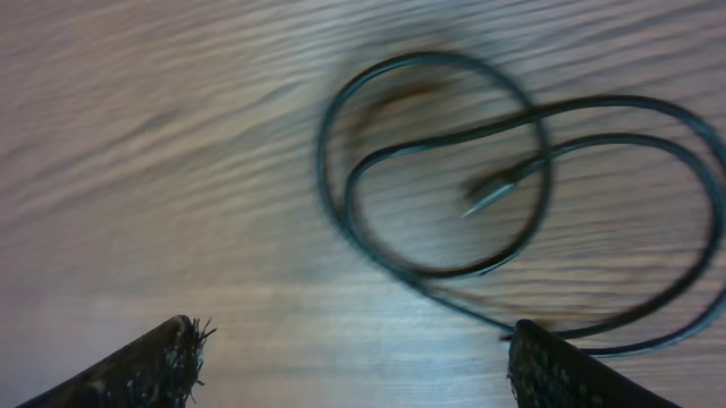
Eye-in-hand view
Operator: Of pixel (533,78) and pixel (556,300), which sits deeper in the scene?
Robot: Pixel (556,300).
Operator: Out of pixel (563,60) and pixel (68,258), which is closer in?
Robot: Pixel (563,60).
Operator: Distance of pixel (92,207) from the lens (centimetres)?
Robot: 24.1cm.
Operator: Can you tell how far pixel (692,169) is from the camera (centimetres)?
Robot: 17.9cm.
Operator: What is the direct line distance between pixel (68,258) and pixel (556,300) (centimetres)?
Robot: 33.0cm.
